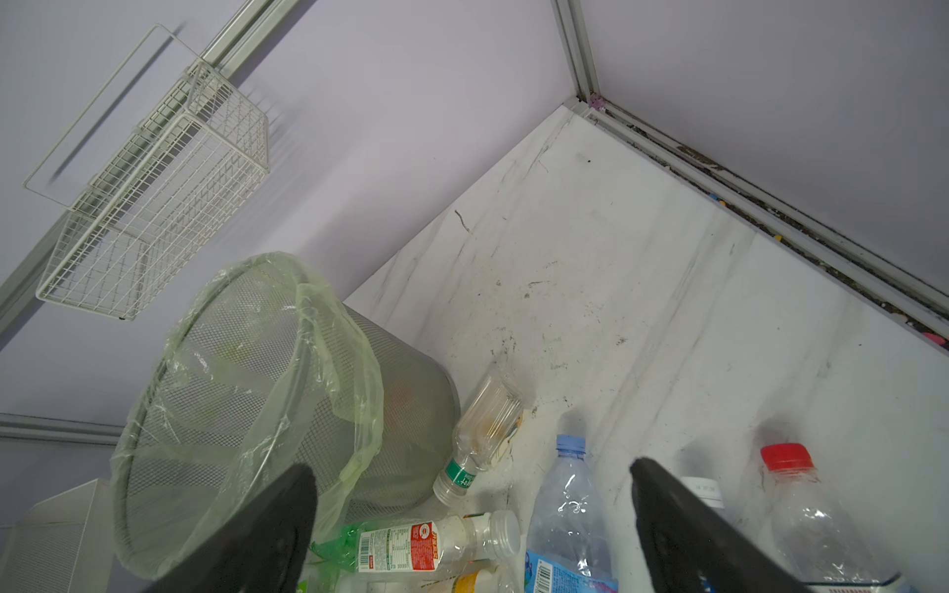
Operator: If you cropped rows off the top of the photo one at a time, which of the blue cap at 568,443 or the blue-capped bottle at 568,548 would disappear first?
Robot: the blue cap
Operator: Suppose a haze effect is added that grows stronger toward the bottom of the picture; which of the blue cap at 568,443 or the blue-capped bottle at 568,548 looks hazier?
Robot: the blue-capped bottle
